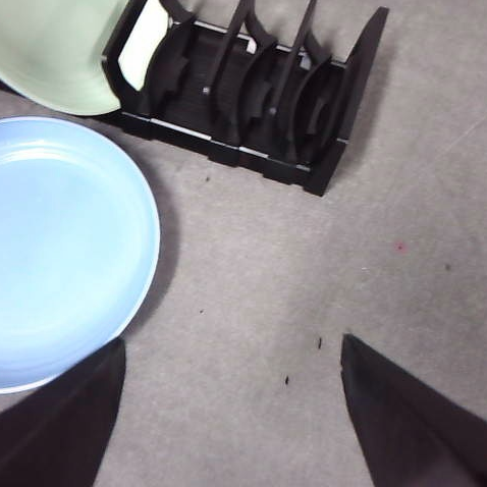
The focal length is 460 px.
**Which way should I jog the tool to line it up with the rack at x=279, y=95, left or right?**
right

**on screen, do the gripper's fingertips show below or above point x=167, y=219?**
below

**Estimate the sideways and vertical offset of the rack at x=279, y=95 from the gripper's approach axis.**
right 3.1 cm, then up 5.2 cm

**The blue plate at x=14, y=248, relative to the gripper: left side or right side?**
left

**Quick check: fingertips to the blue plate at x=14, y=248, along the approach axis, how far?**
21.1 cm

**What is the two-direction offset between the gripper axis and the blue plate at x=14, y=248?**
left 16.0 cm, then down 5.6 cm

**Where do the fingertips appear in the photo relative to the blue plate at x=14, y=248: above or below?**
below

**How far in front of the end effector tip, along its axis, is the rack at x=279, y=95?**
21.4 cm

